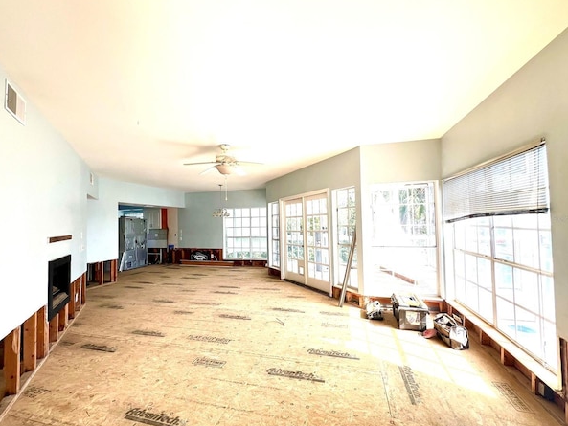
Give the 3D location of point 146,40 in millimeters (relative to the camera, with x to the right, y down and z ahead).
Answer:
(-897, -1117, 1618)

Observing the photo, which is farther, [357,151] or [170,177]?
[170,177]

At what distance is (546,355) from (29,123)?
16.2 feet

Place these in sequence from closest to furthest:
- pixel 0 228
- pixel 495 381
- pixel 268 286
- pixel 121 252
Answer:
pixel 0 228, pixel 495 381, pixel 268 286, pixel 121 252

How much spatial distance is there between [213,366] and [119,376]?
34.0 inches

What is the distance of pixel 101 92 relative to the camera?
2.21m

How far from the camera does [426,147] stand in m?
3.88

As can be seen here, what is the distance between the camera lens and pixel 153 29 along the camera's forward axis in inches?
60.3

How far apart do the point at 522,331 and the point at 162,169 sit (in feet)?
20.0

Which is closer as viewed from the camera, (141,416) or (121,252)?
(141,416)

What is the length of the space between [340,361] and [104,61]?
132 inches

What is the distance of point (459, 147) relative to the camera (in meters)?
3.26

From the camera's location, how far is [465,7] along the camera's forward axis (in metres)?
1.47

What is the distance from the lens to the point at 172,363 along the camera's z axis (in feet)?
8.30

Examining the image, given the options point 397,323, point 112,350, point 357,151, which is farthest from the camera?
point 357,151

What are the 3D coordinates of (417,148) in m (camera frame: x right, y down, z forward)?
(2.08, -1.00, 3.92)

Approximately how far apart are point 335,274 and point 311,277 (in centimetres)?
87

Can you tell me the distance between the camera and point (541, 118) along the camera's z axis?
6.41 ft

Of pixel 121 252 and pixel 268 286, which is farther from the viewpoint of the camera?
pixel 121 252

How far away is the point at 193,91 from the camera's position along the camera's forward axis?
2.26 meters

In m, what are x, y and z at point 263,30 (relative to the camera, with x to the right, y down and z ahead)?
(-0.13, -1.14, 1.57)

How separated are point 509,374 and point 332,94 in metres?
3.10

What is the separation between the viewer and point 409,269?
158 inches
